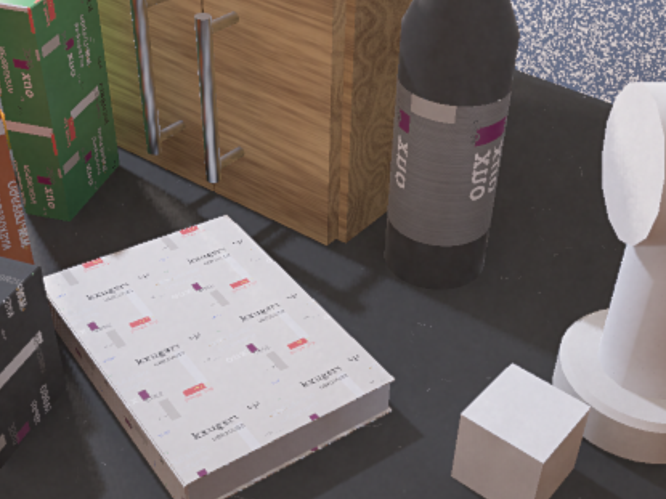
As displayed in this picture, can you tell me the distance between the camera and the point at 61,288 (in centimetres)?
61.7

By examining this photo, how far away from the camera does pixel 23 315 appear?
522mm

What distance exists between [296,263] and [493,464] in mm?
244

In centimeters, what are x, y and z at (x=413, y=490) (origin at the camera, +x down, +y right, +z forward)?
(13.8, 4.6, 52.4)

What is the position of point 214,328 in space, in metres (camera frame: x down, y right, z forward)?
(0.049, -0.073, 0.589)

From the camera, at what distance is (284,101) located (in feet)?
2.151

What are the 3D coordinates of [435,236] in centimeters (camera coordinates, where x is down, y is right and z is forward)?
(-0.9, 7.2, 63.9)

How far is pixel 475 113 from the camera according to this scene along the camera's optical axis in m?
0.581

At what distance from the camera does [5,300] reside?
1.652ft

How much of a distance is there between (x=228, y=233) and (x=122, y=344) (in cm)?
12.7

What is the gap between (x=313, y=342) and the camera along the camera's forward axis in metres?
0.580

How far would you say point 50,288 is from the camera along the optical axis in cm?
61.7

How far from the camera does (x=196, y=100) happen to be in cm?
71.4

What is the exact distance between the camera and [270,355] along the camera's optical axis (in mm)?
570
